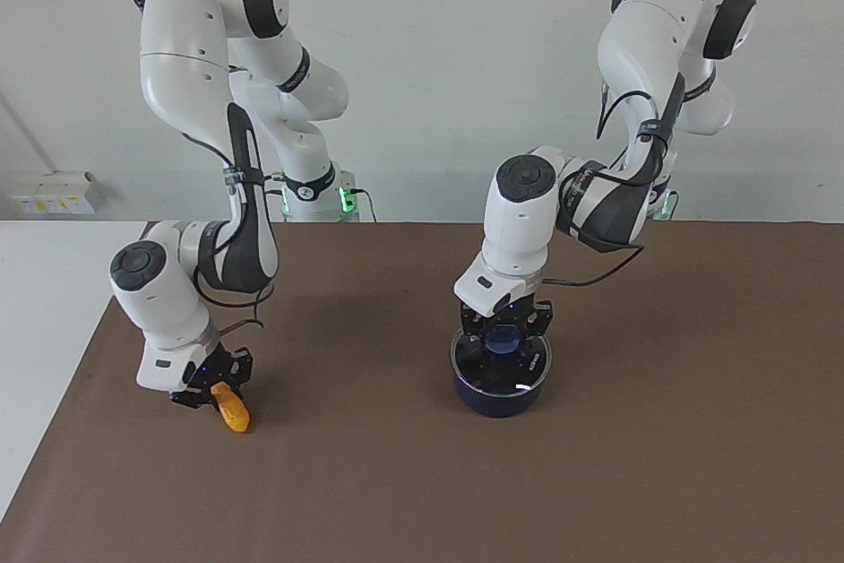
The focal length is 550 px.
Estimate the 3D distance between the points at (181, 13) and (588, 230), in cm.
59.0
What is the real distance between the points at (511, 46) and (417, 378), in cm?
106.4
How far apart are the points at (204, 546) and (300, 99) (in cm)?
82.4
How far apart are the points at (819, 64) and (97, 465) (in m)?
2.05
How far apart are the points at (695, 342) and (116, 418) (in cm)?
105.6
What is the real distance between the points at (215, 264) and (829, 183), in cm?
213.2
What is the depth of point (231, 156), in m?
0.72
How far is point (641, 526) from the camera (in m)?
0.86
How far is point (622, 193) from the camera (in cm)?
66.4
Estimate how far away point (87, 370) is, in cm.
100.5
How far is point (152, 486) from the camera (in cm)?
88.0
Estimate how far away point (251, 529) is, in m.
0.84
